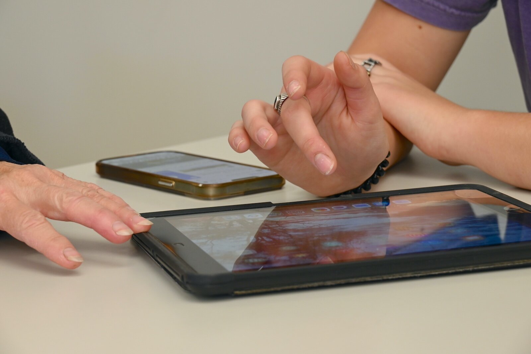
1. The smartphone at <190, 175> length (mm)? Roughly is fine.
138mm
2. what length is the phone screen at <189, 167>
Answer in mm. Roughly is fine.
131mm
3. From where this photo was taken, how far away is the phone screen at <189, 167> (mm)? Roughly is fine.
620mm
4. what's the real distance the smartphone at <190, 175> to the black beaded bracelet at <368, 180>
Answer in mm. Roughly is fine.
129mm
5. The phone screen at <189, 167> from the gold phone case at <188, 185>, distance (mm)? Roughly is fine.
51mm
